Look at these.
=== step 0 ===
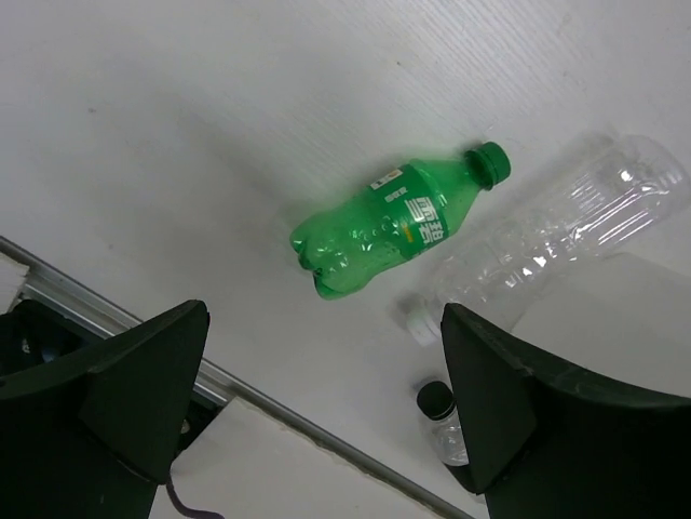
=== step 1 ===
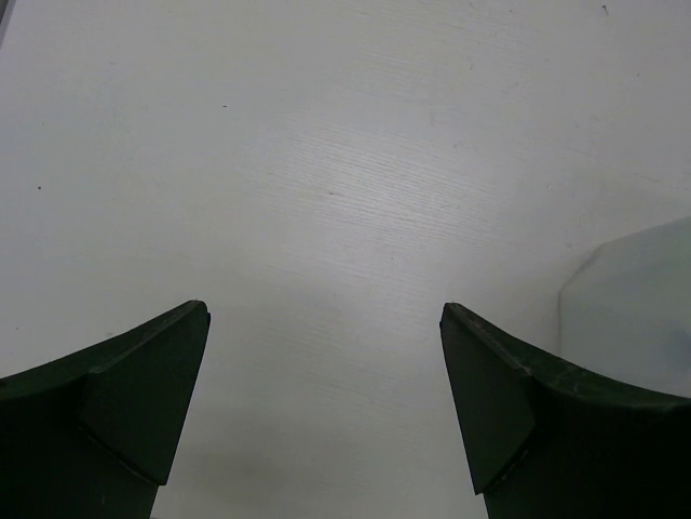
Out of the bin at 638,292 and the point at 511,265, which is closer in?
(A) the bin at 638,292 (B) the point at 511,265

A

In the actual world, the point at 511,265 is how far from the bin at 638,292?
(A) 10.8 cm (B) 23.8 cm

A

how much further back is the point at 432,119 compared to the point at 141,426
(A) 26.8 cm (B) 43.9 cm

A

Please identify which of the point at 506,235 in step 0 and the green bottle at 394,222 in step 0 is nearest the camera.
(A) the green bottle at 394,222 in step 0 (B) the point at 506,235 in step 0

A

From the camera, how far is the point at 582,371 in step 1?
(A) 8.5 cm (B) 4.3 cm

A

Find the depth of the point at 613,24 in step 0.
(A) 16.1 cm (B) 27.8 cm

B

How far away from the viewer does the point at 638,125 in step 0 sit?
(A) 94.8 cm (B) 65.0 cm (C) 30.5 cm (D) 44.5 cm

C

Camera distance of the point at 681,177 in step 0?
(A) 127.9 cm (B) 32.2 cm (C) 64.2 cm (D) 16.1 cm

B

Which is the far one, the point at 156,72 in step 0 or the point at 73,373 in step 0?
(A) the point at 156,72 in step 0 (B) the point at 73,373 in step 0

A

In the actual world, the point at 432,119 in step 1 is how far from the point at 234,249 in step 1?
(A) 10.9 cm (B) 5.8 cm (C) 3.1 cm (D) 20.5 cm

D

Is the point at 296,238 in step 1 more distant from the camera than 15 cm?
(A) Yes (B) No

A

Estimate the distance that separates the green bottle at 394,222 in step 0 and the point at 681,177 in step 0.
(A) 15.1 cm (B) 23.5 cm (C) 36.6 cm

B

